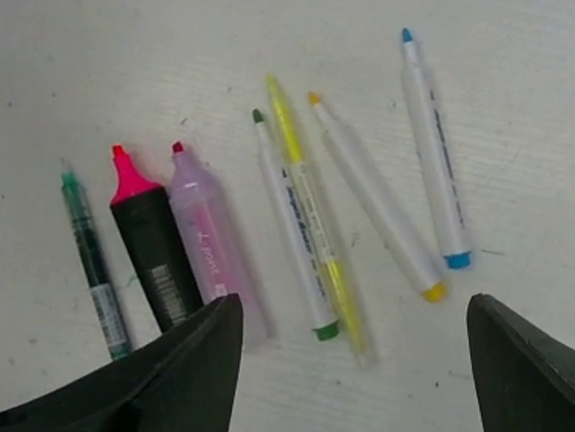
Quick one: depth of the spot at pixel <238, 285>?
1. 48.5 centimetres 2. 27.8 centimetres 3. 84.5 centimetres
2
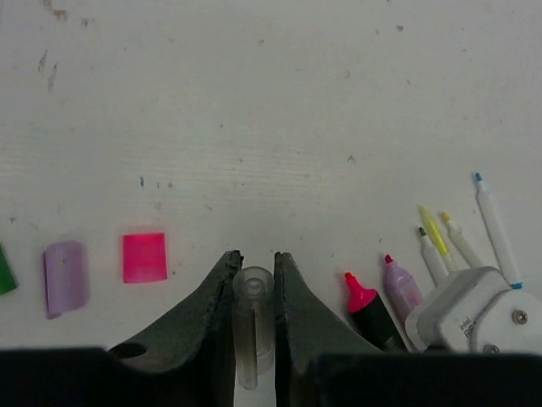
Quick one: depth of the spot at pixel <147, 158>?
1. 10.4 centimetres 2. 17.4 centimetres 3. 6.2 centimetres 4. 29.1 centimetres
4
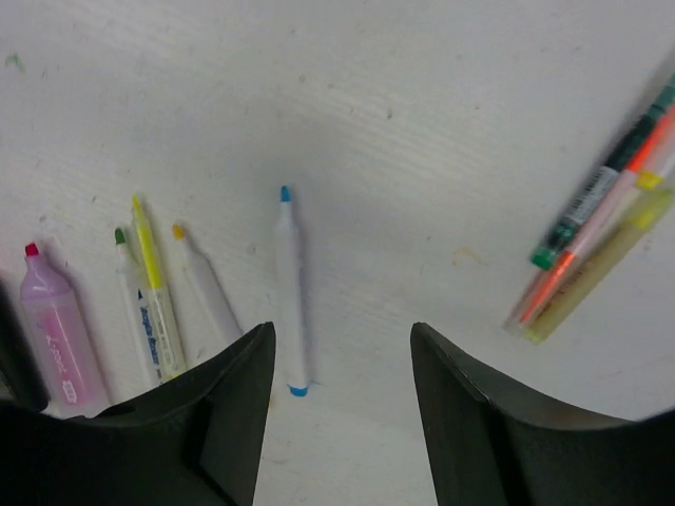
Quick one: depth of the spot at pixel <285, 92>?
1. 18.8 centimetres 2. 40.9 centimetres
1
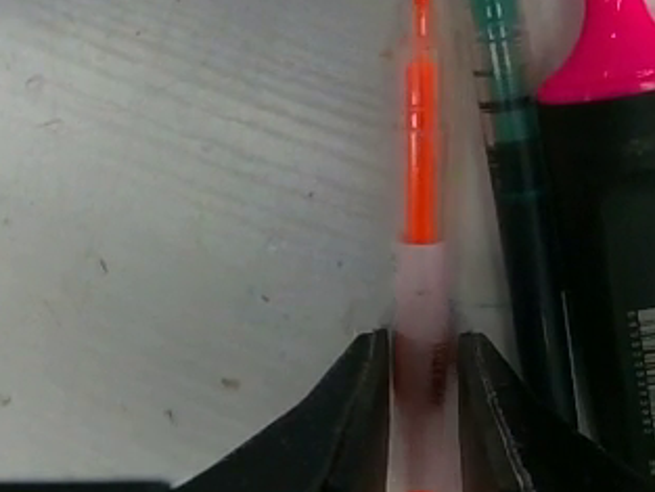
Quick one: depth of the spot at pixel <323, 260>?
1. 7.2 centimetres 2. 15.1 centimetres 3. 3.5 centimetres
2
